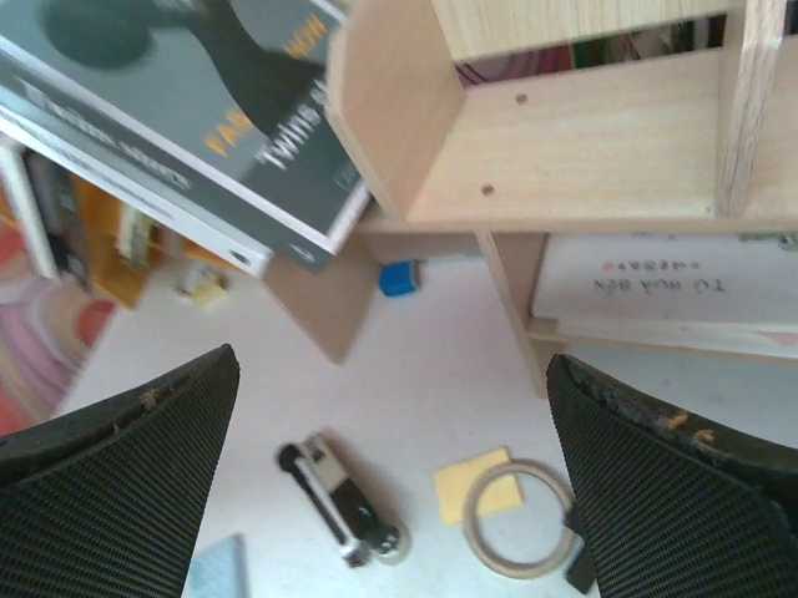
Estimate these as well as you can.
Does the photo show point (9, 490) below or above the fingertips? Below
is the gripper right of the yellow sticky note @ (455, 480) No
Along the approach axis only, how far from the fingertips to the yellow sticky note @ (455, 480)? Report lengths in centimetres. 9.0
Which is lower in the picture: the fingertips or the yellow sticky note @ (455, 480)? The yellow sticky note @ (455, 480)
